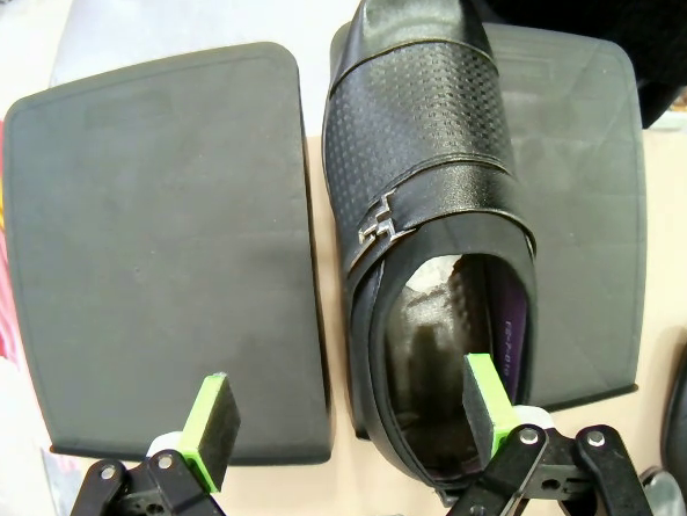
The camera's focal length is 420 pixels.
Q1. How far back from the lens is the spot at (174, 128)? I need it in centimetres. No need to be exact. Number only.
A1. 22

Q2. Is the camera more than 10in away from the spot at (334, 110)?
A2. no

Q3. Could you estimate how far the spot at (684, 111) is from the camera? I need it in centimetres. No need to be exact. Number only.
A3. 35

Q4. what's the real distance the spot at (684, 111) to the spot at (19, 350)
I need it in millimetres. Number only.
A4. 1145

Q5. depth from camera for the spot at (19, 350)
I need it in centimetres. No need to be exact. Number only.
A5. 65

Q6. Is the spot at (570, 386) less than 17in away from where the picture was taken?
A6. yes

